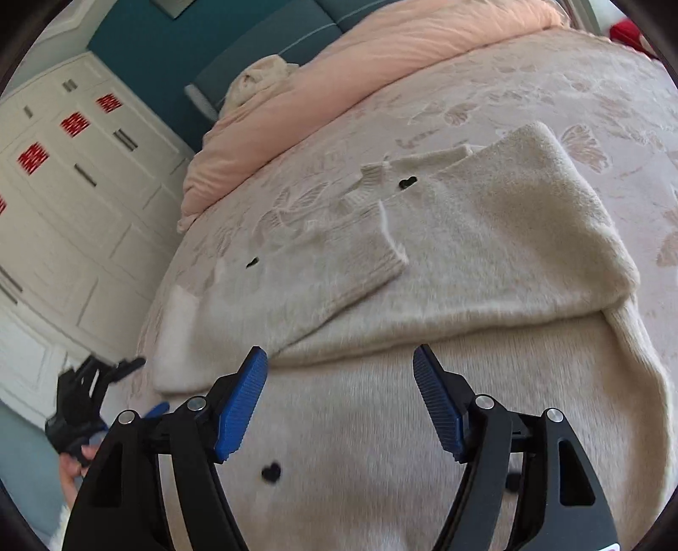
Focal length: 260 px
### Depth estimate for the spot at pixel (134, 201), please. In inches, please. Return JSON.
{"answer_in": 44.4}

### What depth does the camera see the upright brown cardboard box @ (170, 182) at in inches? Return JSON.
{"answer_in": null}

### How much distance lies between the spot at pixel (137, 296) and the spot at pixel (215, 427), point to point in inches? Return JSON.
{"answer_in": 54.8}

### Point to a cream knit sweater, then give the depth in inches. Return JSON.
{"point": [466, 263], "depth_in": 6.5}

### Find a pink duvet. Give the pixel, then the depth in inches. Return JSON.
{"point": [381, 63], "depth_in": 20.2}

